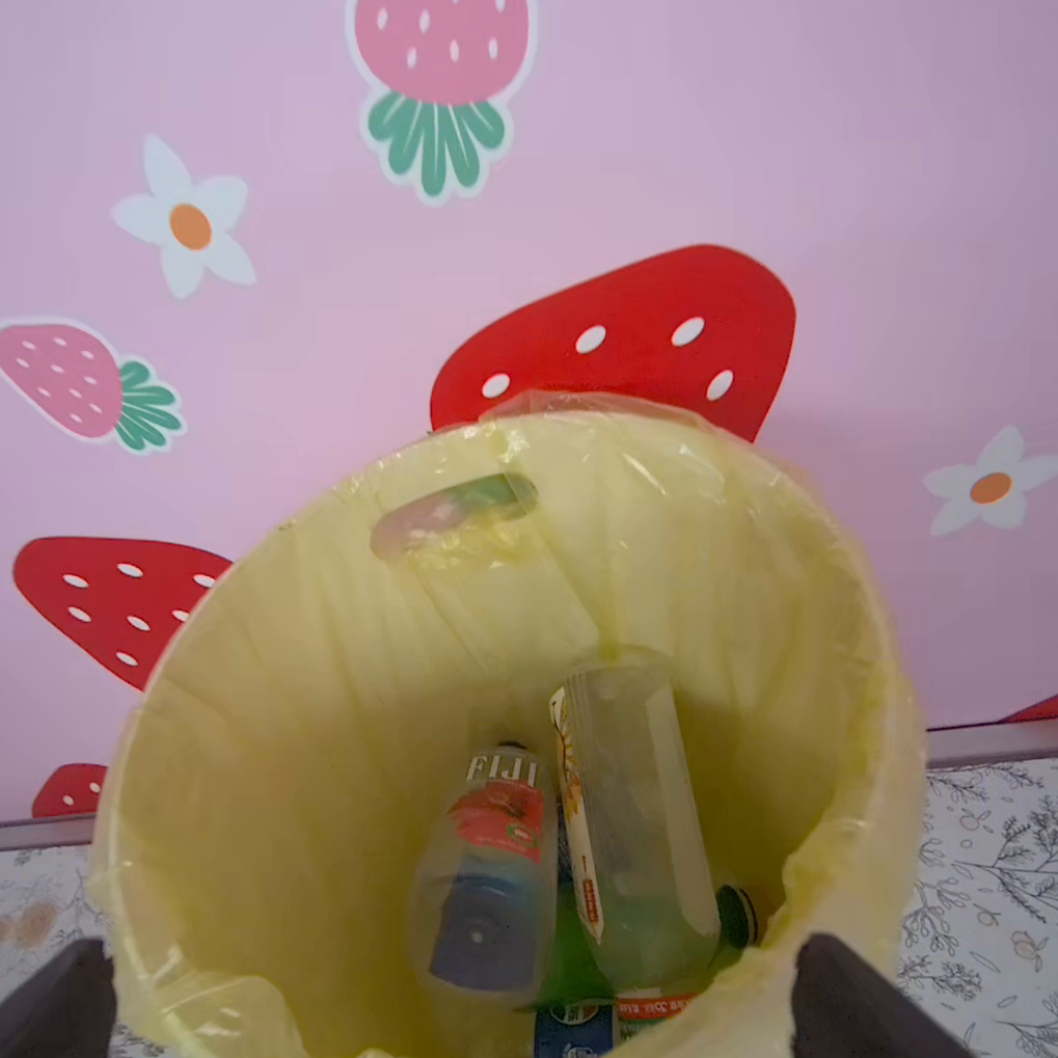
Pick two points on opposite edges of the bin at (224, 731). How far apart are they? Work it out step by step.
Physical size ≈ 24.4 cm
Edges: (101, 806), (922, 806)
Size in pixels = 922 − 101 = 821 px
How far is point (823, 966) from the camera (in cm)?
8.8
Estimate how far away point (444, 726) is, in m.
0.432
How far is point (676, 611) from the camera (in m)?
0.351
